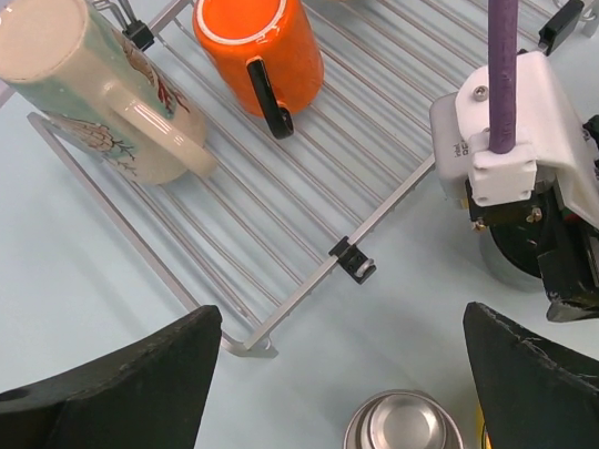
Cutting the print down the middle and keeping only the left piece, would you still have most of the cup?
yes
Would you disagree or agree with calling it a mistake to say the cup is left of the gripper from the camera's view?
disagree
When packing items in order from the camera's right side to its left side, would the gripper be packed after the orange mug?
no
